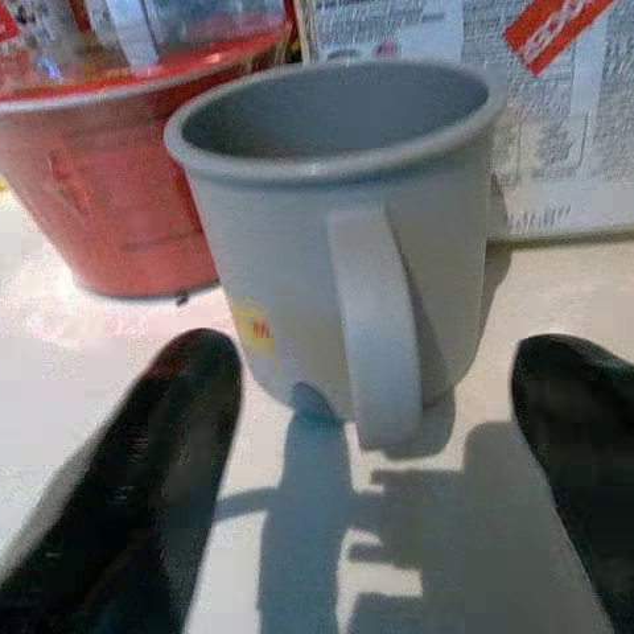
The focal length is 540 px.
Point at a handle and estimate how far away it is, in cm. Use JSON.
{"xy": [374, 303], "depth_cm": 9.5}
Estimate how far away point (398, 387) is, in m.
0.10
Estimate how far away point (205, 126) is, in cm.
14.6
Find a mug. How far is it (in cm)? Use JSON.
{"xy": [340, 177], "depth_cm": 10.1}
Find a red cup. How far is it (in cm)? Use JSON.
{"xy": [78, 151], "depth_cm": 16.7}
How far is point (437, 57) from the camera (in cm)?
16.3
